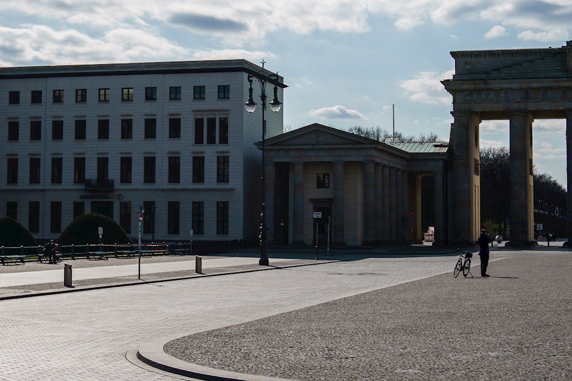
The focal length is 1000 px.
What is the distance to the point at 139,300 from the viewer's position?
2885 cm

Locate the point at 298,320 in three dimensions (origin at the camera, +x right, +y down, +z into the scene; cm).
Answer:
(28, 284, 2223)

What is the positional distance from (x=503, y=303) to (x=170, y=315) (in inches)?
348

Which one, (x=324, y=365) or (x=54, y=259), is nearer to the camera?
(x=324, y=365)

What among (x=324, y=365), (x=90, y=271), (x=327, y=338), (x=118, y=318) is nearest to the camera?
(x=324, y=365)

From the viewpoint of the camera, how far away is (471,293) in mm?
30894

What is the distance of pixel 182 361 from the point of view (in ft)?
49.6

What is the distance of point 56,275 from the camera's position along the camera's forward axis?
41.2 m

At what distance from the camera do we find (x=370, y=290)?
3273cm

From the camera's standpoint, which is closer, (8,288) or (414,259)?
(8,288)

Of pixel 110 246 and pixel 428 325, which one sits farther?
pixel 110 246

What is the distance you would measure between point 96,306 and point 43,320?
14.0 feet

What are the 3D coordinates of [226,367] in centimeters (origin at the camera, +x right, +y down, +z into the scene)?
(-86, 255, 1466)

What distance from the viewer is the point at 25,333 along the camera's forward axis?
780 inches

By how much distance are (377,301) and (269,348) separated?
10.9 m

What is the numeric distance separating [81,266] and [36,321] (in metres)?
28.5

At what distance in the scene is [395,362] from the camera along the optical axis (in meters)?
15.1

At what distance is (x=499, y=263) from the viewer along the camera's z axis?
56281 mm

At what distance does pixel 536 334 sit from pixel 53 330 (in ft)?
31.2

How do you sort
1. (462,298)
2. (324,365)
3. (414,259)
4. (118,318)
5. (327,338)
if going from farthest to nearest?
(414,259)
(462,298)
(118,318)
(327,338)
(324,365)

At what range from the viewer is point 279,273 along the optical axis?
152 feet

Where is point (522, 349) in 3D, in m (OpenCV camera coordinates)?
(3.87, 2.59, 16.59)

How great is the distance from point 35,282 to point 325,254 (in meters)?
37.2
